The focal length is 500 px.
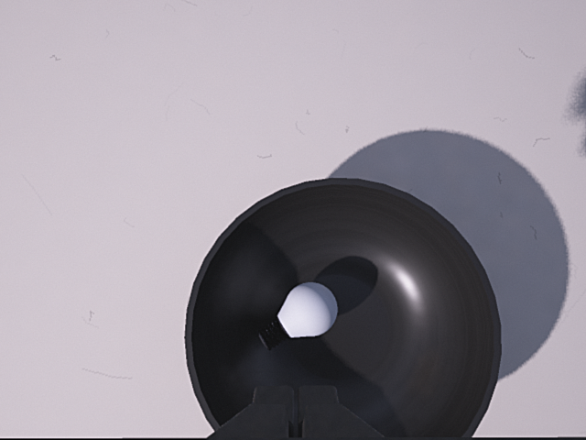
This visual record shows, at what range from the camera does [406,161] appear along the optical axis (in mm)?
265

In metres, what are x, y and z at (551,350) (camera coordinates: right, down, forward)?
(0.128, 0.064, 0.245)

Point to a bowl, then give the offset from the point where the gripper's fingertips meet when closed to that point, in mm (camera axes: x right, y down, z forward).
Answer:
(385, 327), offset (46, 9, 128)

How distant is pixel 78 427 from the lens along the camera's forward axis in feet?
0.82

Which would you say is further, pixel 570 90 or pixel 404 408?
pixel 570 90

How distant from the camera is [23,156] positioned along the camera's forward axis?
10.84 inches

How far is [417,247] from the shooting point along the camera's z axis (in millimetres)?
236

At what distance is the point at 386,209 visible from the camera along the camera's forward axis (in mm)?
230

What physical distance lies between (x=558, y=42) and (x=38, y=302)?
1.026ft

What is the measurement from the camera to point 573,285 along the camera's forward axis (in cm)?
25.0

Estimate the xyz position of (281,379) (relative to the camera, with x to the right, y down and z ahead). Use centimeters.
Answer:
(-0.6, 7.8, 24.3)

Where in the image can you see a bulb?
(301, 314)

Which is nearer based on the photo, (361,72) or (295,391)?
(295,391)

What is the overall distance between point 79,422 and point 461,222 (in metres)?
0.22

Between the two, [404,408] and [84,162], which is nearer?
[404,408]

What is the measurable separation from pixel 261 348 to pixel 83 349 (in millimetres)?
93

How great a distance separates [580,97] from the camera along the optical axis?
266 millimetres

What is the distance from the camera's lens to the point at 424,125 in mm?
267

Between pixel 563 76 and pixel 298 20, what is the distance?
0.15m
